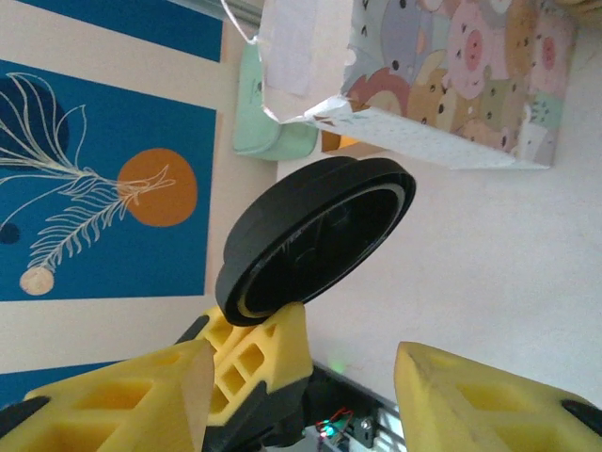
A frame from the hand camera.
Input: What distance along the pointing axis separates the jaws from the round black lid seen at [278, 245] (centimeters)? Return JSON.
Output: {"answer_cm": 4.1}
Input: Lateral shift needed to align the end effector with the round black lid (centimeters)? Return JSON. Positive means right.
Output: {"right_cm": -0.9}
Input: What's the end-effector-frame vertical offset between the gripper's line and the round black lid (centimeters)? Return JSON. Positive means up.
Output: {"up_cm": 1.0}
